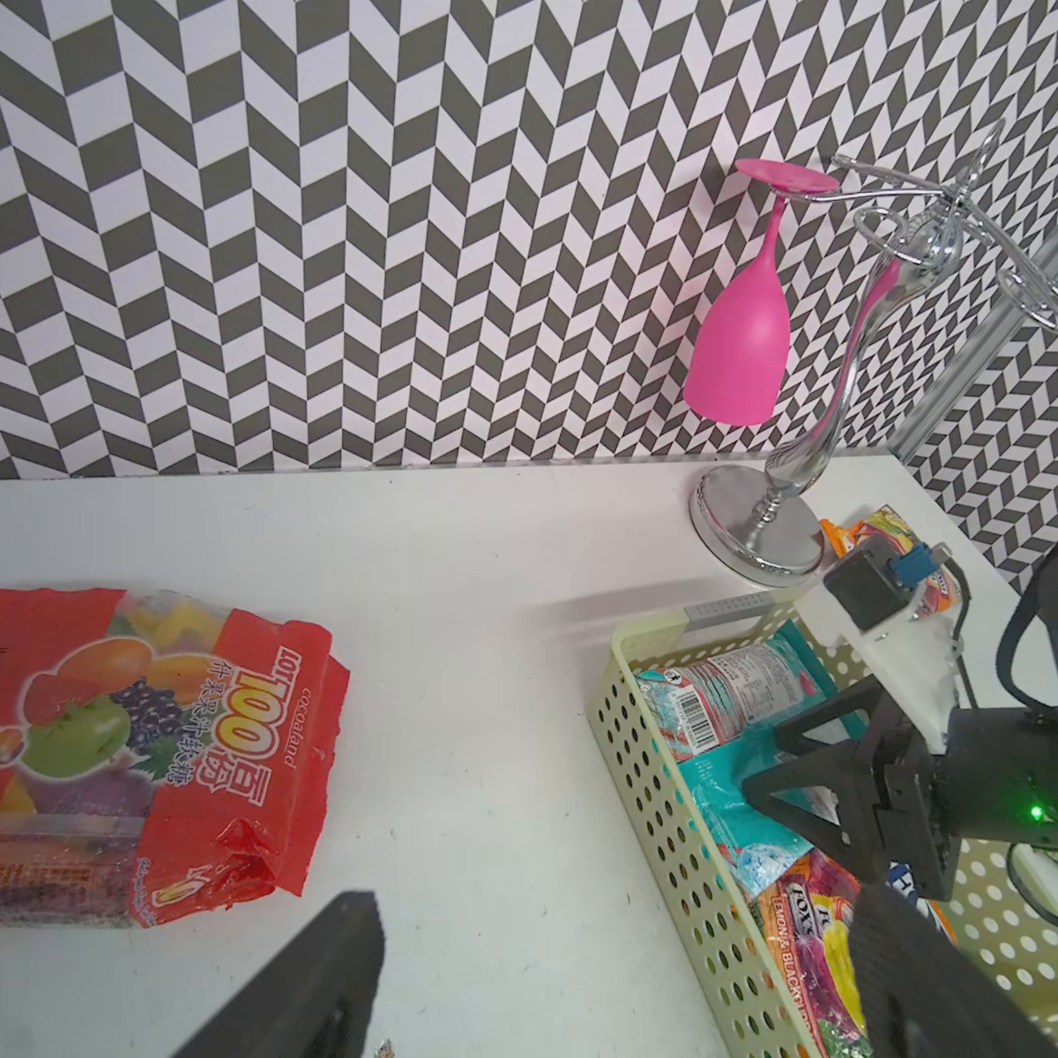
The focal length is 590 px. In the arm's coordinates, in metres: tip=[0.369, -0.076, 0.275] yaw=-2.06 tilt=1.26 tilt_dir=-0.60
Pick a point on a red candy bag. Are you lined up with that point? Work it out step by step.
Red candy bag: at (93, 769)
Going straight down, the gripper lands: below the image
Error right in the image: about -0.161 m
Error up in the image: about 0.092 m
Image right, in the arm's axes = (cos(yaw), sin(yaw)) = (cos(-2.06), sin(-2.06)) = (-0.470, -0.883)
Image up, in the arm's axes = (-sin(yaw), cos(yaw)) = (0.883, -0.470)
Move = error right * image right + error up * image up = -0.161 * (-0.470, -0.883) + 0.092 * (0.883, -0.470) = (0.157, 0.099) m
Goal = tip + move = (0.369, -0.076) + (0.157, 0.099) = (0.526, 0.023) m
Distance to move = sqrt(0.157^2 + 0.099^2) = 0.186 m
Lined up (within 0.02 m)? 0.186 >= 0.02, so no
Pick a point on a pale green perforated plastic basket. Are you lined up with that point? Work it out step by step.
Pale green perforated plastic basket: at (1040, 964)
Going straight down, the gripper lands: below the image
Error right in the image: about 0.361 m
Error up in the image: about 0.055 m
Image right, in the arm's axes = (cos(yaw), sin(yaw)) = (cos(-2.06), sin(-2.06)) = (-0.470, -0.883)
Image up, in the arm's axes = (-sin(yaw), cos(yaw)) = (0.883, -0.470)
Move = error right * image right + error up * image up = 0.361 * (-0.470, -0.883) + 0.055 * (0.883, -0.470) = (-0.121, -0.345) m
Goal = tip + move = (0.369, -0.076) + (-0.121, -0.345) = (0.248, -0.421) m
Distance to move = sqrt((-0.121)^2 + (-0.345)^2) = 0.366 m
Lined up (within 0.02 m)? 0.366 >= 0.02, so no
